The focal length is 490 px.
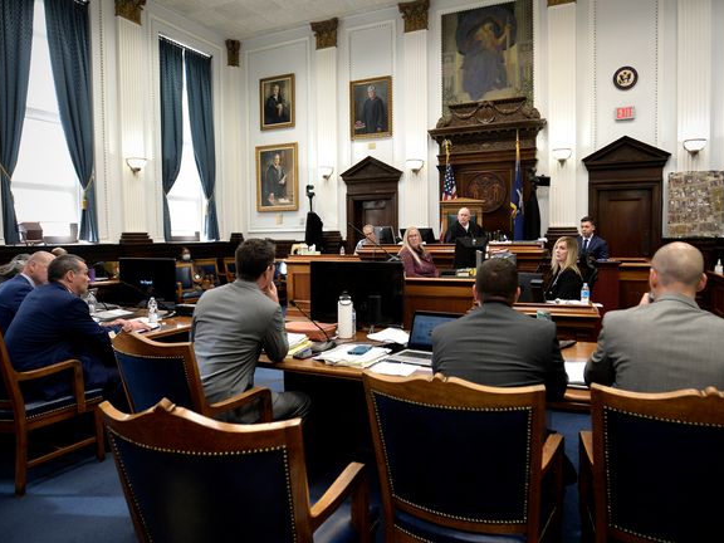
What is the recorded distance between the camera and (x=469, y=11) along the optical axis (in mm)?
9178

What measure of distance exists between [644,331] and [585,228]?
5797mm

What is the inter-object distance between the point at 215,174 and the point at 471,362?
10576 mm

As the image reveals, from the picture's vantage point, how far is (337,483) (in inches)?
62.9

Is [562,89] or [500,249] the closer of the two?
[500,249]

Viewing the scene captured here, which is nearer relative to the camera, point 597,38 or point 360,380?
point 360,380

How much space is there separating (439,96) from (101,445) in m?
8.29

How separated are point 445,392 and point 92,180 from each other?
9.00 metres

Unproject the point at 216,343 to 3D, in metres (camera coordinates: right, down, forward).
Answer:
(-0.71, 0.36, 2.50)

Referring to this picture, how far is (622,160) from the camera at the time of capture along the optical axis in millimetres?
8083

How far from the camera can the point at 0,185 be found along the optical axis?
751 centimetres

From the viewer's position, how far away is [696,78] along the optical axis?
758 centimetres

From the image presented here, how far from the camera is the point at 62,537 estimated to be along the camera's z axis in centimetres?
260

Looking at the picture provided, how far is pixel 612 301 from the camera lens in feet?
19.2

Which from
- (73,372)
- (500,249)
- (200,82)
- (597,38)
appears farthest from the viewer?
(200,82)

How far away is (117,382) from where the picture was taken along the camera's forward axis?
3.50m

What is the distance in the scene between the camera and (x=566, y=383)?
1.88 m

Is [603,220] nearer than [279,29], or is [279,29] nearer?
[603,220]

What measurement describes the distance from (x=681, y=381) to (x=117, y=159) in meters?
9.62

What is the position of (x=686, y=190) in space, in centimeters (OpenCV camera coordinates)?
(525, -131, 763)

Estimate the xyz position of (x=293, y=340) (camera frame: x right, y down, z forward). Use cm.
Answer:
(-41, 42, 307)

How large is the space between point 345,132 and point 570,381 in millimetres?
9232

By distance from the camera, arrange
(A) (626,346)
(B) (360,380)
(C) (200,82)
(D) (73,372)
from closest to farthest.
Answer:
(A) (626,346) < (B) (360,380) < (D) (73,372) < (C) (200,82)
